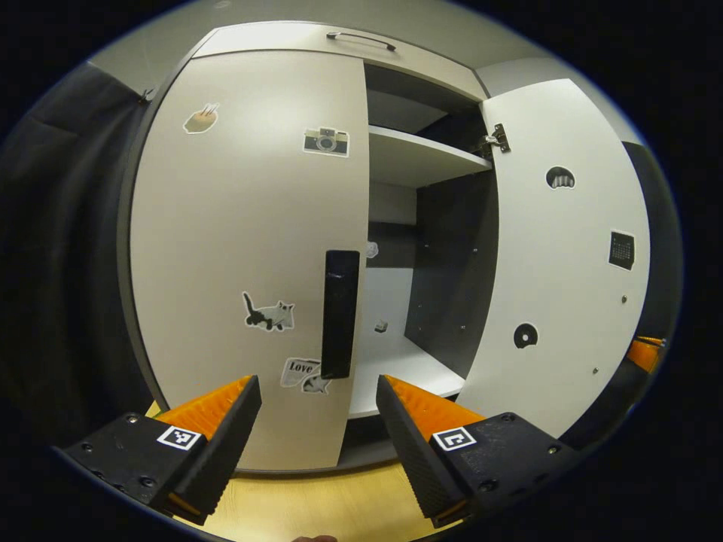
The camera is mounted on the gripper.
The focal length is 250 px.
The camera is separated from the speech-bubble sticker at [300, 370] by 242 mm.
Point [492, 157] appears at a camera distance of 339 mm.
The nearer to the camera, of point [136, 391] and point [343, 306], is point [343, 306].
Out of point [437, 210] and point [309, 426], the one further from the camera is point [437, 210].
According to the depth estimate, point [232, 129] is 179 mm from the camera.
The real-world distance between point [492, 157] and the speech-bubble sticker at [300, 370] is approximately 477 mm.
